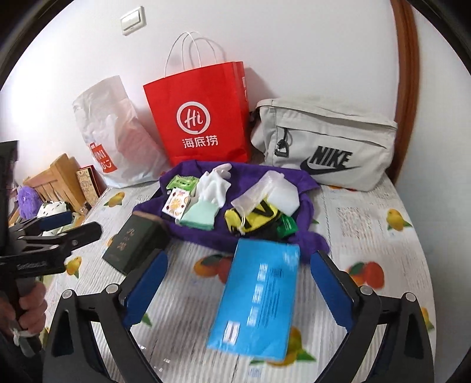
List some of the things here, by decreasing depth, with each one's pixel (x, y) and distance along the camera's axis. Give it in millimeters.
- purple cloth: [243, 176], 436 mm
- green snack packet: [188, 183], 415 mm
- white plastic bag: [126, 155], 394 mm
- white glove: [212, 187], 383 mm
- red paper bag: [202, 113], 378 mm
- mint green cloth: [201, 215], 351 mm
- clear plastic bag: [245, 203], 331 mm
- white Nike bag: [340, 144], 325 mm
- yellow black pouch: [265, 213], 317 mm
- green snack packet: [288, 226], 301 mm
- dark green box: [142, 233], 275 mm
- blue package: [253, 318], 170 mm

